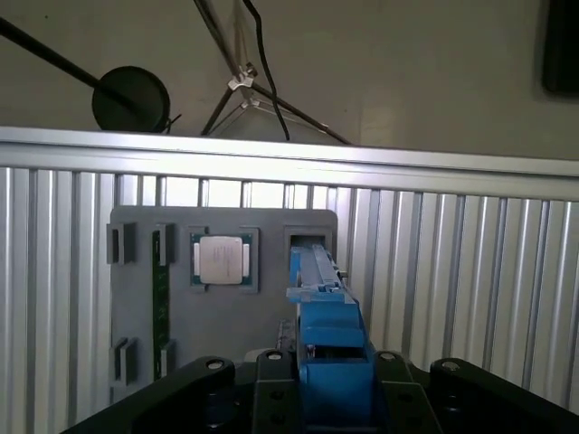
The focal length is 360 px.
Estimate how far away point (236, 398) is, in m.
0.106
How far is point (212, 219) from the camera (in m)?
0.320
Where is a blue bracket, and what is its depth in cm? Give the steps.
Location: (335, 348)
Endpoints: (298, 339), (365, 330)
Size in the image = √((365 - 298)² + (339 - 330)²) = 68 px
Actual size ≈ 2.3 cm
Depth = focal length · actual size / size in the image = 360 · 2.3 / 68 = 12.2 cm
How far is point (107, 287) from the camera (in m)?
0.328
